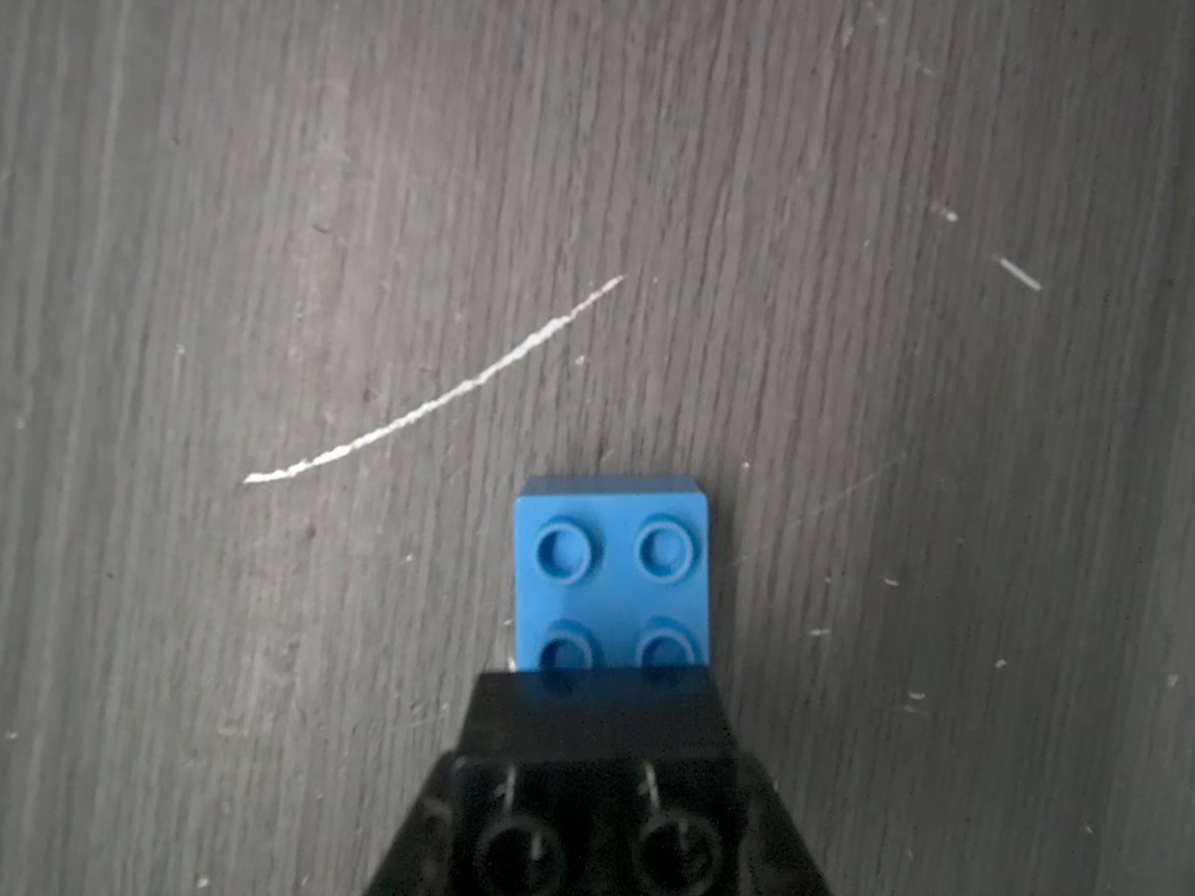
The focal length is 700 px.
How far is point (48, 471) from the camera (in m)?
0.132
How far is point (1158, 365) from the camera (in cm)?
13.2
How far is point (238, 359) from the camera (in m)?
0.132
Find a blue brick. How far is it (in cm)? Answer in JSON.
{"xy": [610, 533], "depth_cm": 11.3}
